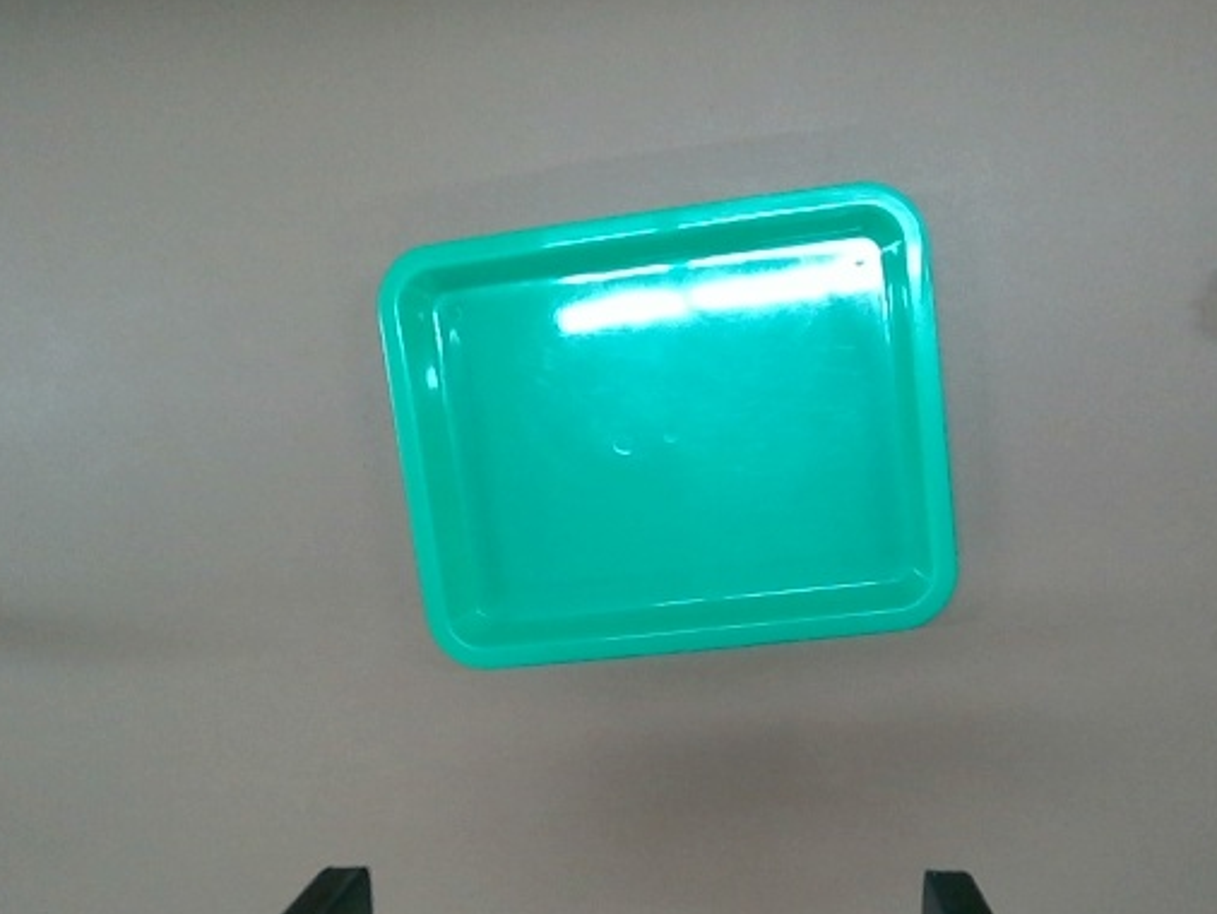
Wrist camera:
The span of the green tray at [665, 422] from edge to edge is thirty-three centimetres.
The green tray at [665, 422] lies at roughly fifty-nine centimetres from the camera.
